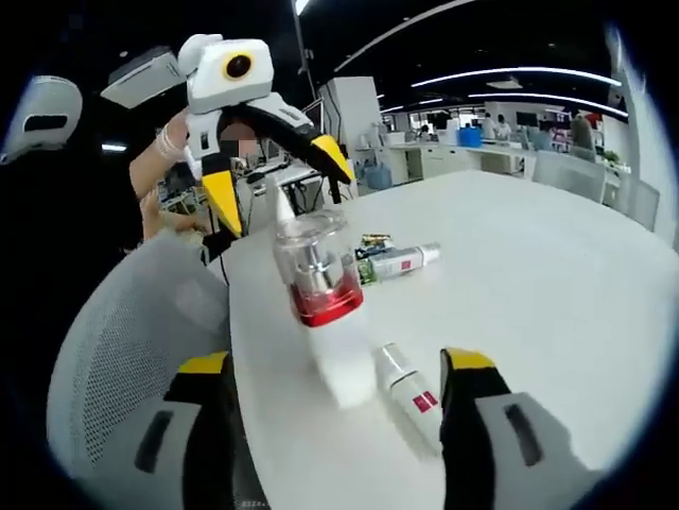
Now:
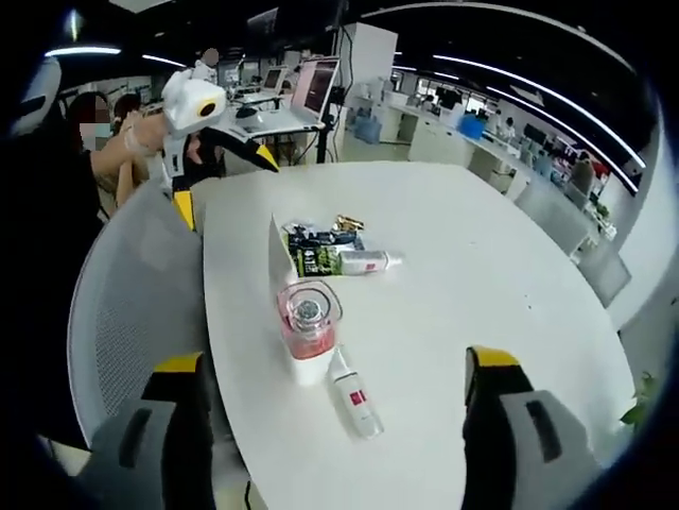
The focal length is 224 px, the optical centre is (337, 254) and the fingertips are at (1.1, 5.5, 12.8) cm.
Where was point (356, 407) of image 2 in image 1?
[424, 415]
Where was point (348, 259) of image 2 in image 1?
[379, 261]
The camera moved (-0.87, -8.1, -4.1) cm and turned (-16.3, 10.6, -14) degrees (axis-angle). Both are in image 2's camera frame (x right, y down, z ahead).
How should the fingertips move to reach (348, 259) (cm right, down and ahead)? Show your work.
In image 1: (379, 261)
Lens distortion: small
Corrected for the turn = (379, 261) rotated by (16.3, -10.6, 14) degrees = (343, 202)
Shift in y = 202 - 259 = -57 px
Pixels from centre = 202 - 254 = -52 px
Depth = (focal length * move down - pixels from centre * move ahead) / shift = (224 * (-8.1) - (-52) * (-4.1)) / (-57) = (-1814.4 - 213.2) / (-57) = -2027.6 / (-57) = 35.6 cm
Right of the camera = (x - centre x) * depth / focal length = (348 - 337) * 35.6 / 224 = 1.7 cm
Down from the camera = (y - centre y) * depth / focal length = (259 - 254) * 35.6 / 224 = 0.8 cm
From the fingertips = (right, down, depth) - fingertips = (1.7, 0.8, 35.6) - (1.1, 5.5, 12.8) = (0.6, -4.7, 22.8) cm
Between the fingers? no
